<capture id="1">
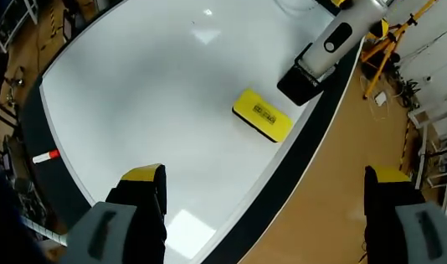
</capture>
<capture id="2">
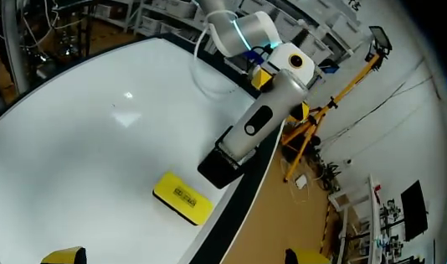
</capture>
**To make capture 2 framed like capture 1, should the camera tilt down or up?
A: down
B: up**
A: down

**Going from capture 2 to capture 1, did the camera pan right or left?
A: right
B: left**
B: left

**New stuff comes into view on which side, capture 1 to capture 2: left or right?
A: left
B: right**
B: right

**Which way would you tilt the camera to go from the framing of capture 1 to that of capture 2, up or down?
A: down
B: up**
B: up

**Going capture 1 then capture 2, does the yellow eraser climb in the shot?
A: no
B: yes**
A: no

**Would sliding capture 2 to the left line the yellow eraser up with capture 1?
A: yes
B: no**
B: no

